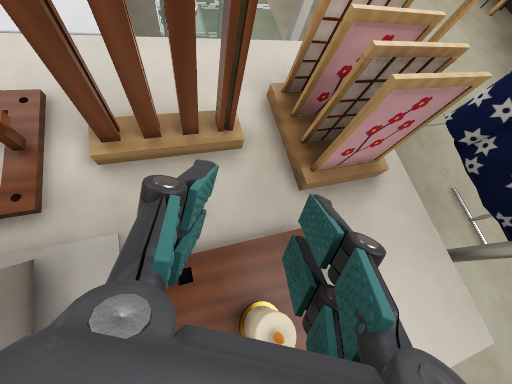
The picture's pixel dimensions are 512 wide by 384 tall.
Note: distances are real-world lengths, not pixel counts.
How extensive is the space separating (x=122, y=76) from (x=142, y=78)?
0.055 feet

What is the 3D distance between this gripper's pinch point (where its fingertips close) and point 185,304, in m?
0.167

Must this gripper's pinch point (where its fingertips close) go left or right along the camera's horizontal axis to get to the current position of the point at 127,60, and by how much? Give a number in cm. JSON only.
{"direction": "left", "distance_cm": 11.1}

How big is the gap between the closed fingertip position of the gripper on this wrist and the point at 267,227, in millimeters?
196

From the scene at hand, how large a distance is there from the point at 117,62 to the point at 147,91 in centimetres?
3.8

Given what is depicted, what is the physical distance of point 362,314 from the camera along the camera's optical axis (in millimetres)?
63

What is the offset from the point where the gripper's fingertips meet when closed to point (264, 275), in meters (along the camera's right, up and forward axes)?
(0.012, -0.079, 0.141)

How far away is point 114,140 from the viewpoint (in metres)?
0.290

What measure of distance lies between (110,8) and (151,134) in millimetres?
151

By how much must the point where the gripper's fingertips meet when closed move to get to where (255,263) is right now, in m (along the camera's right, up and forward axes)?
(0.001, -0.066, 0.144)

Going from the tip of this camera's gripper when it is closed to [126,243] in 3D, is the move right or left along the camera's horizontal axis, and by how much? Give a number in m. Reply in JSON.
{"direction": "left", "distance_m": 0.032}

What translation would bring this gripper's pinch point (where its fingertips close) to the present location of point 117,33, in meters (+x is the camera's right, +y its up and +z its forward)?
(-0.107, 0.145, 0.050)

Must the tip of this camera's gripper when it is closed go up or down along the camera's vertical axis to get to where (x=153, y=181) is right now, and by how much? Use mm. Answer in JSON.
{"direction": "up", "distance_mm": 24}

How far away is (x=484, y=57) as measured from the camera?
223.0 cm

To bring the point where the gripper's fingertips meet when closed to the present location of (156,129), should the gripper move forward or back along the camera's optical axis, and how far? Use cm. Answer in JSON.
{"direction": "forward", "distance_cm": 16.4}

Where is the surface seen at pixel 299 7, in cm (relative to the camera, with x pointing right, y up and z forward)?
(10.0, 42.3, 51.7)

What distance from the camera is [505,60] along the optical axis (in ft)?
7.553

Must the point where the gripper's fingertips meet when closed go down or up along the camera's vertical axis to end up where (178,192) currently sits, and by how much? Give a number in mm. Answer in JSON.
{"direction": "up", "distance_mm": 20}

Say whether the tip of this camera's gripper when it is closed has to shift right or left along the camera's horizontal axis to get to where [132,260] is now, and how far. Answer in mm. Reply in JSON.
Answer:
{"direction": "left", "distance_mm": 25}

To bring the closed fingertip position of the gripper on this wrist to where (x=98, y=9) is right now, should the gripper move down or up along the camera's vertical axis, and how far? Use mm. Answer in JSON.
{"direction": "up", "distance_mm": 150}
